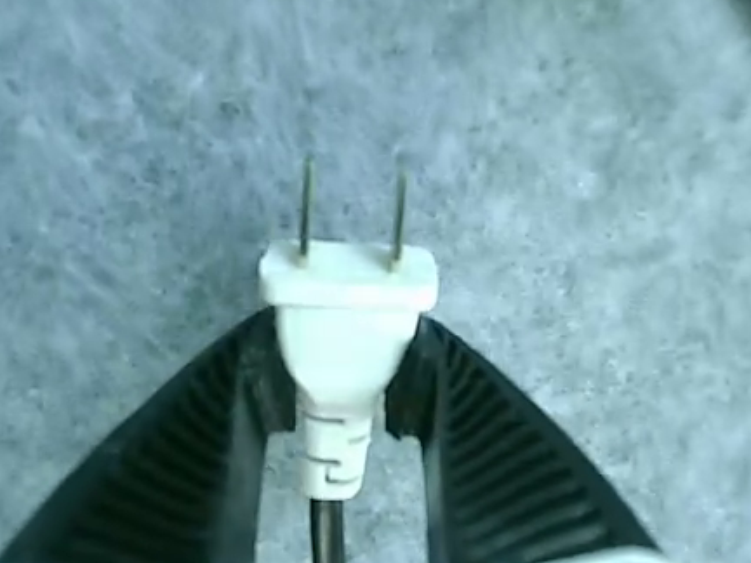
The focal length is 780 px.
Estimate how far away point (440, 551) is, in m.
0.083
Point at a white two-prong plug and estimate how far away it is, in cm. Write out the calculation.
Position in the image: (350, 301)
Edges: (268, 303), (402, 356)
Span in the image = √((402 - 268)² + (356 - 303)²) = 144 px
Actual span ≈ 2.1 cm
Depth = focal length · actual span / span in the image = 780 · 2.1 / 144 = 11.4 cm
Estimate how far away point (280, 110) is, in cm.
13.8
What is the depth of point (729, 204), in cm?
15.1
